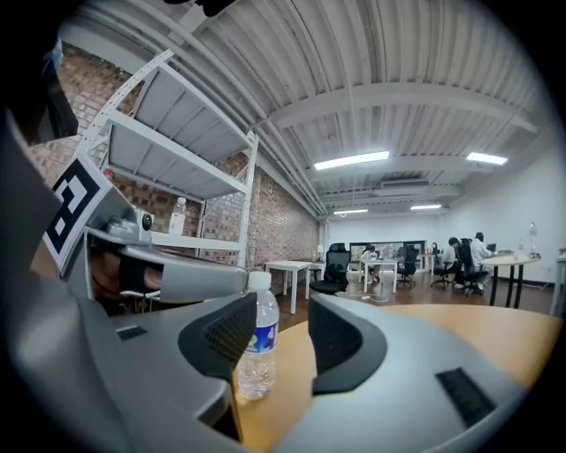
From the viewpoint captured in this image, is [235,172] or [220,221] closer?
[220,221]

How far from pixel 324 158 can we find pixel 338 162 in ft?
2.649

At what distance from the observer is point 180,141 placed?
82.9cm

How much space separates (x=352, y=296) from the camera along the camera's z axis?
220.9cm

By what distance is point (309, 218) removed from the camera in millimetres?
4126

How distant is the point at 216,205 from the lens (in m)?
1.331

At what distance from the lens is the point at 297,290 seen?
2.642 metres

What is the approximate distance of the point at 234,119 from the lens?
1400 millimetres

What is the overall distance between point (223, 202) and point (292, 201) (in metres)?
1.882

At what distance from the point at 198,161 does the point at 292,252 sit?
8.623ft

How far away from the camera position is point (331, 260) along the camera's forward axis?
2136 millimetres

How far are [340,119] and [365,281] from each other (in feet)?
9.907

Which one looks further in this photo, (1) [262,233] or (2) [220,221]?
(1) [262,233]

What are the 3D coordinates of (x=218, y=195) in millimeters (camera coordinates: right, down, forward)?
(-522, -245, 1011)

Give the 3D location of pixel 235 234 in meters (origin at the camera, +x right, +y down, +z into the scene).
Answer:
(-0.572, 0.109, 1.559)

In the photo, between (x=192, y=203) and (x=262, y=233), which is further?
(x=262, y=233)

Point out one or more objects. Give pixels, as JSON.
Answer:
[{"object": "bottle", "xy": [255, 341]}]

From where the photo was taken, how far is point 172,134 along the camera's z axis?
2.441 feet
